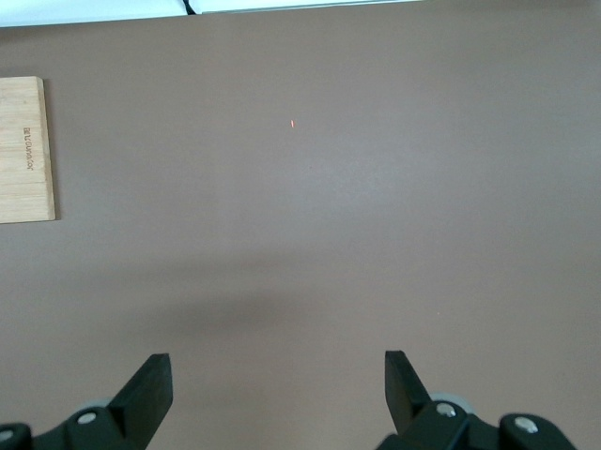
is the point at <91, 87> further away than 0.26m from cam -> yes
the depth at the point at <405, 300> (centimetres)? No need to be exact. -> The depth is 64cm.
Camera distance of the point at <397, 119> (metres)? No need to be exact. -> Roughly 0.62m from the viewpoint.
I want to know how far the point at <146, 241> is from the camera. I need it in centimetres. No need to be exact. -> About 63cm.
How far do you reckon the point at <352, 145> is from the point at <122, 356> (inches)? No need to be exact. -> ~22in
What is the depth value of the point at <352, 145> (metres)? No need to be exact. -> It's 0.62m away.
